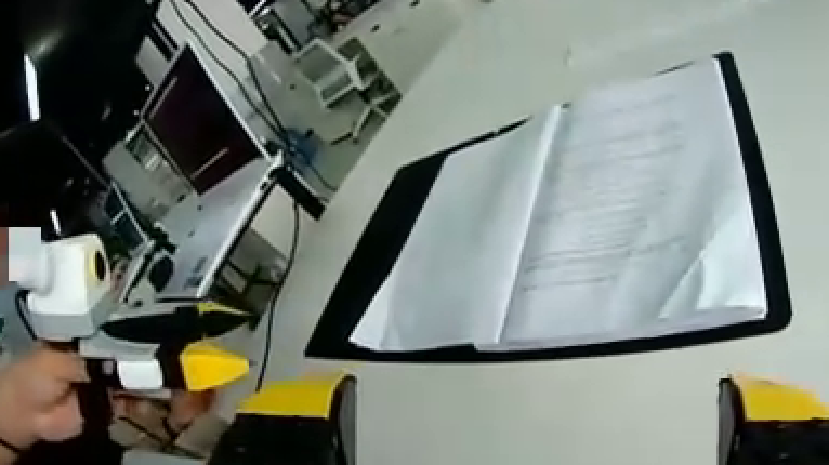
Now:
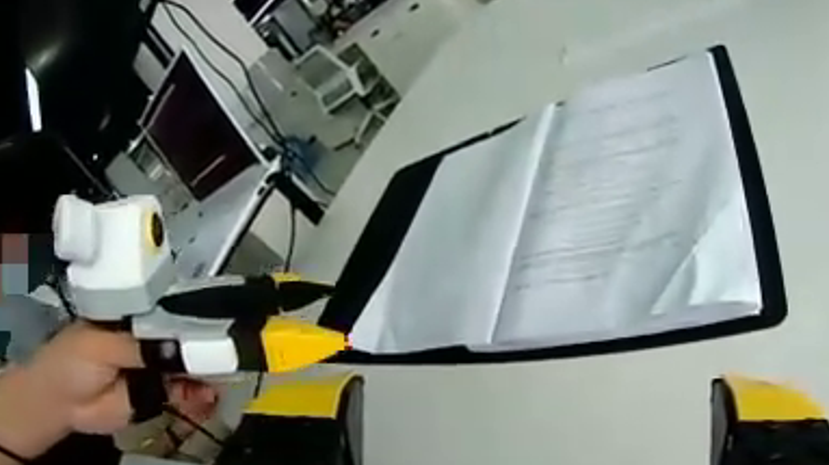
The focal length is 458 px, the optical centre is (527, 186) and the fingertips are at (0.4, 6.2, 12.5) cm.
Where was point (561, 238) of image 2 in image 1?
[568, 241]
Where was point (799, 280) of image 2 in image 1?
[805, 285]
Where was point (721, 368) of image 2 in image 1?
[728, 369]
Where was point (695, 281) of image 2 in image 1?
[702, 286]
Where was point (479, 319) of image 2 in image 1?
[486, 318]
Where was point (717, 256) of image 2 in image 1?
[724, 261]
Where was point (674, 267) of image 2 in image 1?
[681, 271]
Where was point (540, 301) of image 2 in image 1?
[547, 302]
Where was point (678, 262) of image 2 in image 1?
[686, 267]
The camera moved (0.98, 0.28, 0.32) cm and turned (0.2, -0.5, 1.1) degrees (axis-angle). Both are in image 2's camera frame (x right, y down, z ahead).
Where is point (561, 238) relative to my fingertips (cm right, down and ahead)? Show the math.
Same point in image 1: (568, 241)
Lens distortion: small
With the camera's turn undone = (568, 241) rotated by (-0.2, 0.5, -1.1) degrees = (573, 242)
Disparity in x = 573 − 561 = 12 px
Pixels from centre = 573 − 527 = 46 px
Depth = (focal length × move right − pixels from centre × move ahead) / disparity = (458 × 0.98 − 46 × 0.32) / 12 = (448.84 − 14.72) / 12 = 434.12 / 12 = 36.2 cm
Right of the camera = (x − centre x) × depth / focal length = (561 − 527) × 36.2 / 458 = 2.7 cm
Down from the camera = (y − centre y) × depth / focal length = (238 − 186) × 36.2 / 458 = 4.1 cm
Offset = (right, down, depth) − fingertips = (2.7, 4.1, 36.2) − (0.4, 6.2, 12.5) = (2.3, -2.1, 23.7) cm
Would the fingertips close on that exact spot? no
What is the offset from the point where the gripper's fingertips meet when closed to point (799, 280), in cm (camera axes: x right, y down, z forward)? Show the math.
Same point in image 1: (805, 285)
Lens distortion: too large to triangulate
Depth ≈ 22.6 cm
Right of the camera ≈ 15.7 cm
Down from the camera ≈ 5.4 cm
Offset = (right, down, depth) − fingertips = (15.7, 5.4, 22.6) − (0.4, 6.2, 12.5) = (15.3, -0.8, 10.1) cm
Would the fingertips close on that exact spot? no
